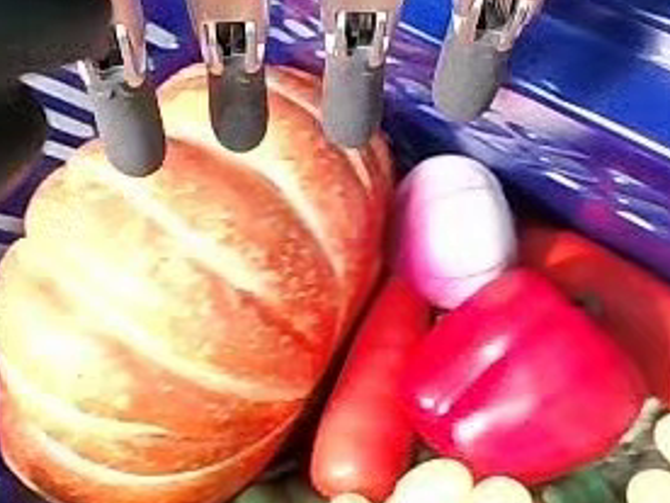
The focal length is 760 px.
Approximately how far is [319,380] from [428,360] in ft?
0.162

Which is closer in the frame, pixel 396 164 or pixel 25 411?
pixel 25 411

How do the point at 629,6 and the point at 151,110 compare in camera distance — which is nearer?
the point at 151,110

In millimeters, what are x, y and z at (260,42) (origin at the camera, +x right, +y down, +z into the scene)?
(-15, -41, 154)

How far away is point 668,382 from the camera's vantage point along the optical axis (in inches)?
10.78

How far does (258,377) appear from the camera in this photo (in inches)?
10.44

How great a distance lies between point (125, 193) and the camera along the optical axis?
253mm

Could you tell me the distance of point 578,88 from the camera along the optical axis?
0.197 metres

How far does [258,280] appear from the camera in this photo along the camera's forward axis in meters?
0.255

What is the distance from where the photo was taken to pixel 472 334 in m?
0.272

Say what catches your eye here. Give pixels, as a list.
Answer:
- pumpkin [175,292]

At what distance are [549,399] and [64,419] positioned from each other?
164 millimetres

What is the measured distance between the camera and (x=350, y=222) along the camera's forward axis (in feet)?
0.939

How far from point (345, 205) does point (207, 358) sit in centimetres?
7.7

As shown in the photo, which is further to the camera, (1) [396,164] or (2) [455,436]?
(1) [396,164]

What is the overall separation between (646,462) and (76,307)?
0.655ft

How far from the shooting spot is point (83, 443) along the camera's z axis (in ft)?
0.846

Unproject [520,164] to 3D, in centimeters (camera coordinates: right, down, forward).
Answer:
(6.4, -2.9, 27.4)
